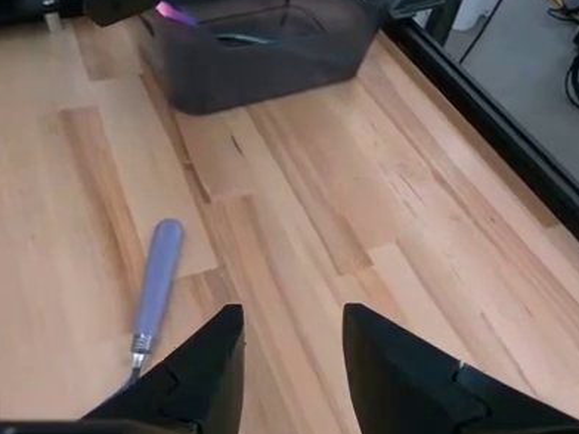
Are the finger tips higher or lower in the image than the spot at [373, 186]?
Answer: The finger tips are lower in the image.
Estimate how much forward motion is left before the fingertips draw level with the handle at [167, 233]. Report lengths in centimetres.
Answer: Something like 19.2 centimetres.
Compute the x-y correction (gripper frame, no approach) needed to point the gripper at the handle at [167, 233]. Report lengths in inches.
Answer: Move the gripper 2.6 inches left and 1.9 inches down.
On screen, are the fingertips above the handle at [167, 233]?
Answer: No.
